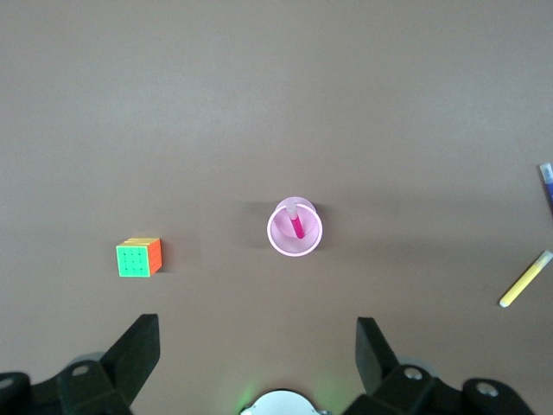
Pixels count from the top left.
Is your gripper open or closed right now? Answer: My gripper is open, with its two black fingers spread apart.
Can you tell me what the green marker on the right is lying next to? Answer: No green marker there; they're yellow and blue.
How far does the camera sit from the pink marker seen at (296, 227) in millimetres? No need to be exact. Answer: Around 601 mm.
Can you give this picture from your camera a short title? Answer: Puzzle cube, cup and markers on a grey surface
